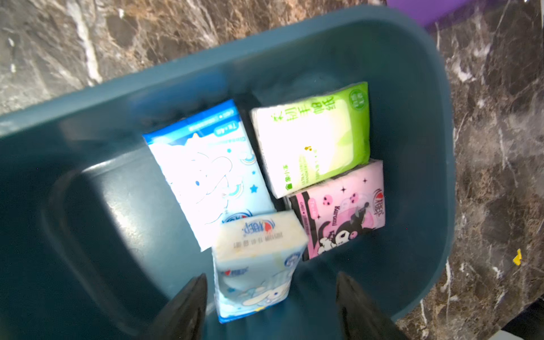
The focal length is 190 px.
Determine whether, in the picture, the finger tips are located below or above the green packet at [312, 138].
Below
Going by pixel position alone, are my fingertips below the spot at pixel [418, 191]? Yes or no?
Yes
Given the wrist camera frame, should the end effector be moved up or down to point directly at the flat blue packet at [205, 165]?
Up
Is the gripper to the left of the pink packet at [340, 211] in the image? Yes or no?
Yes
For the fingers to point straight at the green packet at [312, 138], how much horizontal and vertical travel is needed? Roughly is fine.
25 mm right, 54 mm up
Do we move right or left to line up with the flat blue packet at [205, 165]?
Left
